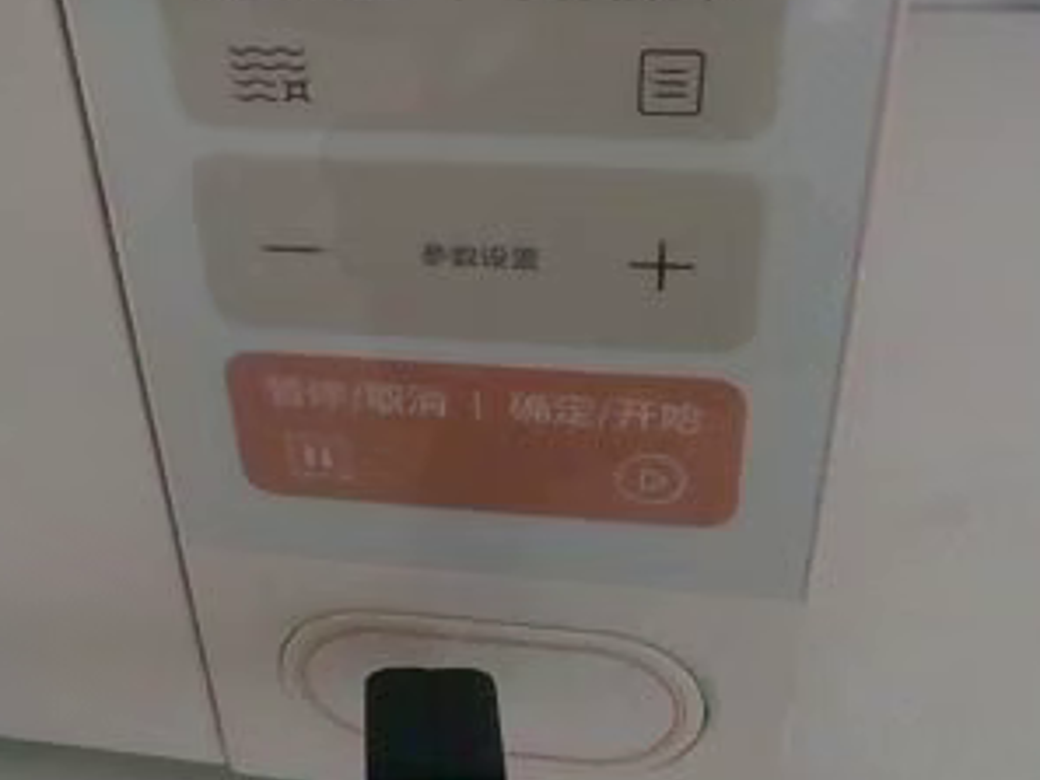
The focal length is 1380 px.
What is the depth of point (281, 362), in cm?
16.0
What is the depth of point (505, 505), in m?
0.167
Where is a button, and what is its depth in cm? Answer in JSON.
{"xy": [590, 704], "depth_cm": 18.6}
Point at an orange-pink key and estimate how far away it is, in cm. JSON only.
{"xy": [498, 442], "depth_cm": 16.1}
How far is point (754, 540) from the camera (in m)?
0.163
